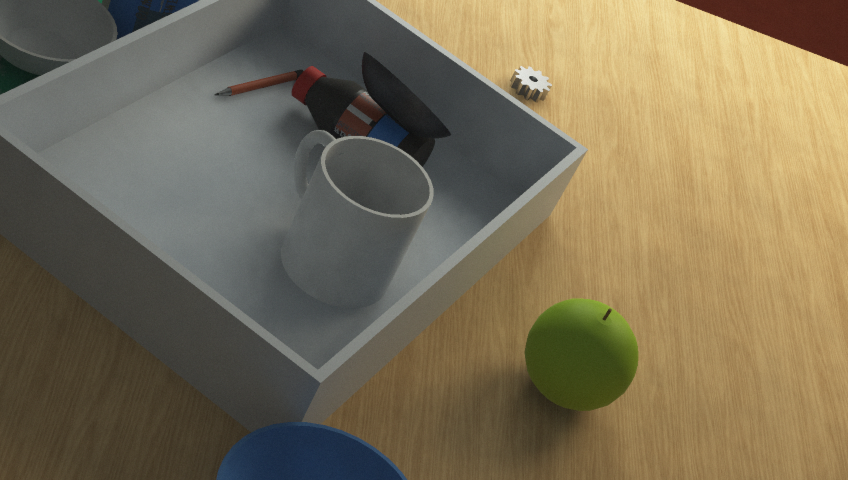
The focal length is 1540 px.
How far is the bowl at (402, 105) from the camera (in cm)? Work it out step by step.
Physical span ≈ 7.8 cm
Opposite edges: (362, 65), (434, 137)
Apparent span = √((434 − 362)² + (137 − 65)²) = 102 px
Distance = focal length × physical span ÷ apparent span = 1540 × 7.8 ÷ 102 = 117.8 cm
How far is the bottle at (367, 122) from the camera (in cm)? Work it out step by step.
Physical span ≈ 12.4 cm
Opposite edges: (295, 82), (428, 157)
Apparent span = √((428 − 295)² + (157 − 82)²) = 153 px
Distance = focal length × physical span ÷ apparent span = 1540 × 12.4 ÷ 153 = 124.8 cm
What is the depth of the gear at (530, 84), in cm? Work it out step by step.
Physical span ≈ 3.6 cm
Opposite edges: (512, 75), (547, 92)
Apparent span = √((547 − 512)² + (92 − 75)²) = 39 px
Distance = focal length × physical span ÷ apparent span = 1540 × 3.6 ÷ 39 = 142.2 cm
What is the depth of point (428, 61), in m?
1.292
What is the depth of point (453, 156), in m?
1.307
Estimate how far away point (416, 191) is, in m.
1.123
